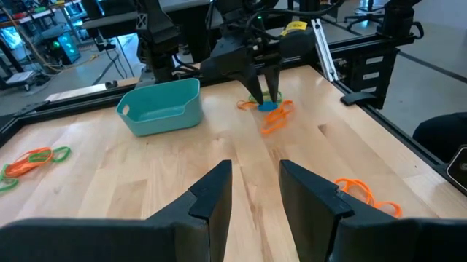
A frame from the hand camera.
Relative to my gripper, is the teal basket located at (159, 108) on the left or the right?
left
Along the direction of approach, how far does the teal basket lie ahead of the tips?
39.5 cm
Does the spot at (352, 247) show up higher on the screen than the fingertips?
no
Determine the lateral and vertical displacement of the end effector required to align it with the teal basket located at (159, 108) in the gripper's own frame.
left by 17.4 cm, down by 6.6 cm
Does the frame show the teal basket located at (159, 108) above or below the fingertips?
above
